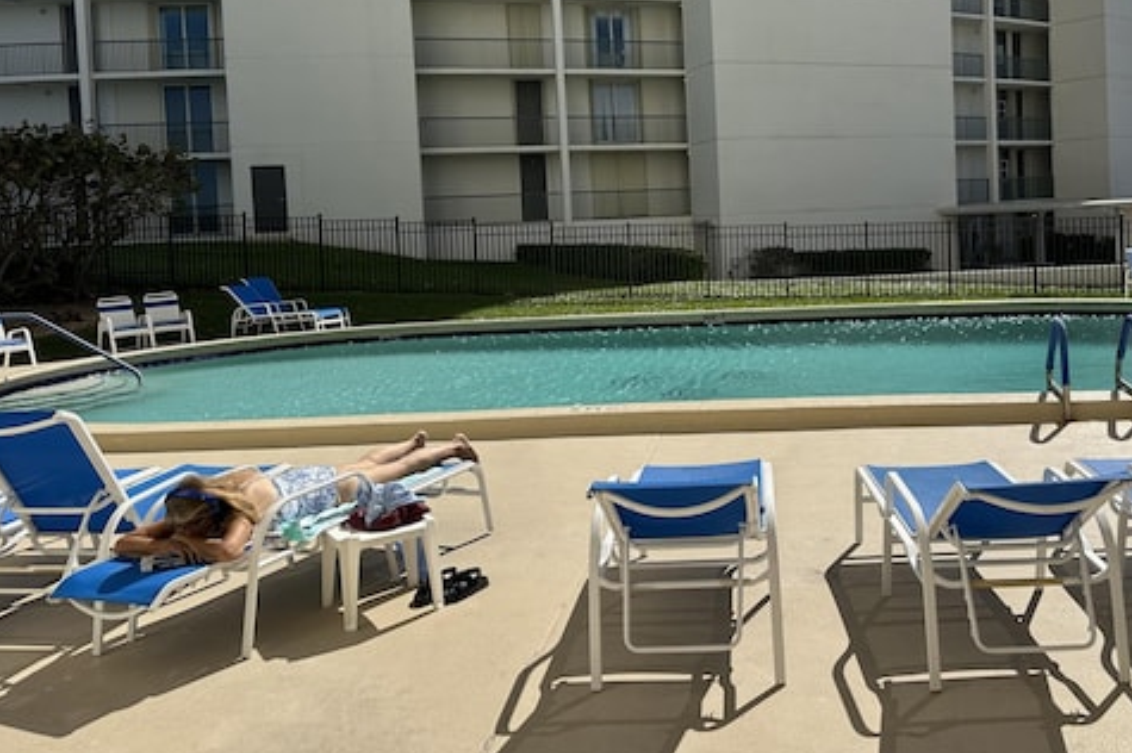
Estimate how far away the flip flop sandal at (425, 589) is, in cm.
415.2
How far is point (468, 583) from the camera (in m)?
4.26
